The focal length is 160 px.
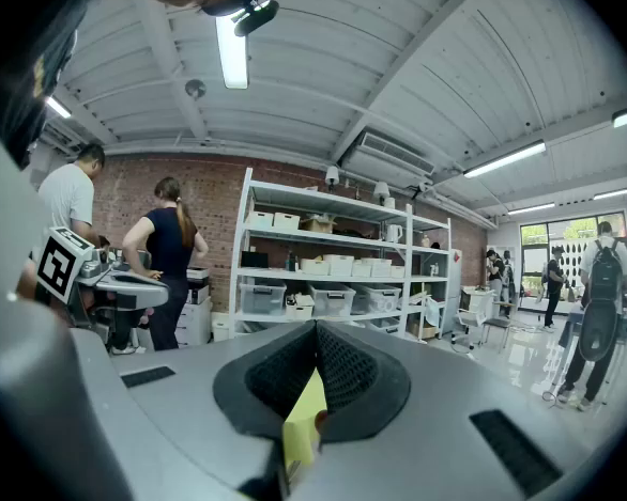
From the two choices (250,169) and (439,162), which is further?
(439,162)

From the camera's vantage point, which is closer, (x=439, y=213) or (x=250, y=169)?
(x=250, y=169)

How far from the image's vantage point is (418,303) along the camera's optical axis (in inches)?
83.29

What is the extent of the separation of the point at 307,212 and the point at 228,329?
1786 mm

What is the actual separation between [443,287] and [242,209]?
3.02 m

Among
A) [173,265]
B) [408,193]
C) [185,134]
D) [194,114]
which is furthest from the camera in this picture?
[408,193]

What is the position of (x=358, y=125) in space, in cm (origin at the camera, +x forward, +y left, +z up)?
(150.6, -50.8, 141.8)

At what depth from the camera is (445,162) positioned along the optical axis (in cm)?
197.6

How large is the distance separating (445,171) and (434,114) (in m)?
1.29

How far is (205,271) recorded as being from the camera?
171.7cm

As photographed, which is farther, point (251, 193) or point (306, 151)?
point (306, 151)

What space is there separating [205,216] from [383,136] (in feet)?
8.82

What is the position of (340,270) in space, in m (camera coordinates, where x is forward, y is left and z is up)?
(1.691, -0.287, -0.216)

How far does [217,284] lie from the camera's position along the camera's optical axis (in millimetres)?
2008

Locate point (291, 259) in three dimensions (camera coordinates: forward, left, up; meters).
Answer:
(1.763, 0.240, -0.094)

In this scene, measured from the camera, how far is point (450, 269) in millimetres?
2167

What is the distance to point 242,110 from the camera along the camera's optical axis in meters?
1.56

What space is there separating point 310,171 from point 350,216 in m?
0.92

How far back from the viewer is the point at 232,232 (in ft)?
6.78

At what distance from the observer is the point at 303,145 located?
2267 mm

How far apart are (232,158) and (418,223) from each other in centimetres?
295.6

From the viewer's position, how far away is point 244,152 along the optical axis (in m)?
1.97

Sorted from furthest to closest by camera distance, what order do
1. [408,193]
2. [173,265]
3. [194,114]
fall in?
[408,193] → [194,114] → [173,265]
